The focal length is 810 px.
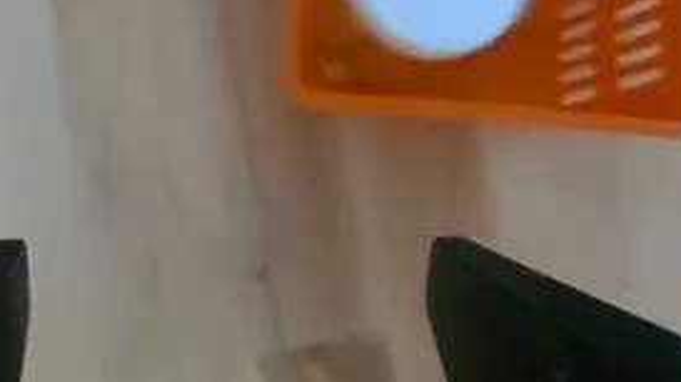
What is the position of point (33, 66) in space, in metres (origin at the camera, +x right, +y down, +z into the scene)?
(-0.096, -0.039, 0.240)

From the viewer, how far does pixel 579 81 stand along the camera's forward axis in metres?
0.27

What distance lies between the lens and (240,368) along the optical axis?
249mm

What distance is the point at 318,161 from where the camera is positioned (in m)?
0.26

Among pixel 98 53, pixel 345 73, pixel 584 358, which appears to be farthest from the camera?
pixel 98 53

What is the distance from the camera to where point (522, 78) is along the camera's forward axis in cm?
28.1

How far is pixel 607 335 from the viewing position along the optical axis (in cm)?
8.3

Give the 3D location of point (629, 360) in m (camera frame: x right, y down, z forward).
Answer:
(0.024, 0.014, 0.078)

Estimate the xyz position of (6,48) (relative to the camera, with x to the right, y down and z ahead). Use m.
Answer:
(-0.105, -0.045, 0.238)

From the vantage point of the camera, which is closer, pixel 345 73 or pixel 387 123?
pixel 345 73

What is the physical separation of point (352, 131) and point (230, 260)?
0.06m

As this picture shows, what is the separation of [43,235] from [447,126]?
0.14m

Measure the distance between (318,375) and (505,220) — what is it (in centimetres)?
7.9

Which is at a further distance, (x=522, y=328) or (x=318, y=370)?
(x=318, y=370)

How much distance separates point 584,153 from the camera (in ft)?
0.95

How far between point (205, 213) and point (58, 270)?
1.92 inches

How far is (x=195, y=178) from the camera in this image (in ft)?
0.82

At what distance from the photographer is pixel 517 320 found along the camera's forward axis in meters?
0.09

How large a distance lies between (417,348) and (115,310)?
0.310 ft

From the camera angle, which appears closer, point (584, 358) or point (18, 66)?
point (584, 358)

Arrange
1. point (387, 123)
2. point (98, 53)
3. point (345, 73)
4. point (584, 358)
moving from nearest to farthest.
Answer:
point (584, 358) → point (345, 73) → point (98, 53) → point (387, 123)

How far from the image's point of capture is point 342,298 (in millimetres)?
260

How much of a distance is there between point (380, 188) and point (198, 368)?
8.1cm
